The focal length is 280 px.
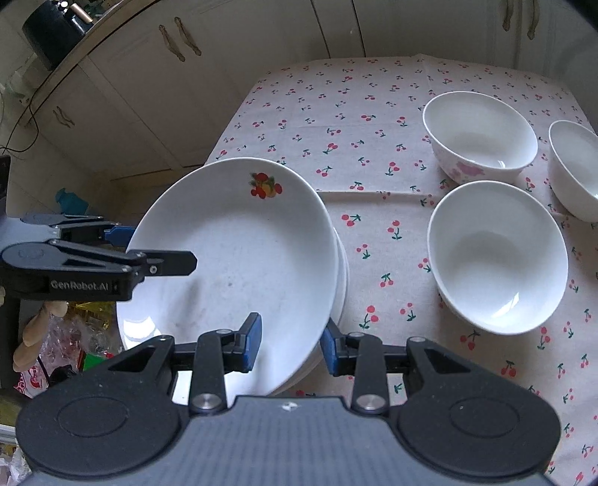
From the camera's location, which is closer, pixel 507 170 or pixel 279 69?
pixel 507 170

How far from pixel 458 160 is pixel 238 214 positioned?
0.176m

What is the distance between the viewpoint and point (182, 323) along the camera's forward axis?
0.587 ft

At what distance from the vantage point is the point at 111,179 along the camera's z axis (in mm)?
1379

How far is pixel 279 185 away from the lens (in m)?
0.174

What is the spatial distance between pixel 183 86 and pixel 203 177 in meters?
0.758

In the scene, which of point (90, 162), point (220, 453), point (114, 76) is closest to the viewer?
point (220, 453)

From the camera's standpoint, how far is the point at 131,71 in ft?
2.145

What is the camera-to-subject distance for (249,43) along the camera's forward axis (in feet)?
1.802

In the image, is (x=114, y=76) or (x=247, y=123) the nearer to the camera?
(x=247, y=123)

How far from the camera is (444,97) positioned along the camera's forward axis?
20.9 cm

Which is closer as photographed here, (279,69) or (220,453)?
(220,453)

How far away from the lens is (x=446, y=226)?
0.580 feet

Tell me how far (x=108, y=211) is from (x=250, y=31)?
1329 mm

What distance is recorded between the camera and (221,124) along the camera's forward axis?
2.831 ft

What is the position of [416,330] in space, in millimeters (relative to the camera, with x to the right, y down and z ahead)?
(94, 55, 186)

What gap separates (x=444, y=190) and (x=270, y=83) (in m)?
0.340

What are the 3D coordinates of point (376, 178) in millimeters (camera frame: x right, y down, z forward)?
(86, -77, 257)

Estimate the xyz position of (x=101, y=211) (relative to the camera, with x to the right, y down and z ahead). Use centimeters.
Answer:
(-109.1, -25.9, 134.0)

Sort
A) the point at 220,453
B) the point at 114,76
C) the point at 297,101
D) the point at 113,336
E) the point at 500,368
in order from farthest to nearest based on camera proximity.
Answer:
1. the point at 113,336
2. the point at 114,76
3. the point at 297,101
4. the point at 500,368
5. the point at 220,453

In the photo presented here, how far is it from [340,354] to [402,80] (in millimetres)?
383

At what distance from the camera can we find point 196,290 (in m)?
0.189
